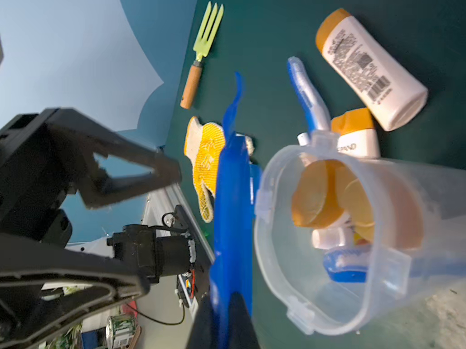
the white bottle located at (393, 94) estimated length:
11.8 centimetres
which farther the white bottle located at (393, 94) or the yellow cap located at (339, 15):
The yellow cap
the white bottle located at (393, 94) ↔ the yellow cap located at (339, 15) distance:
9.6 centimetres
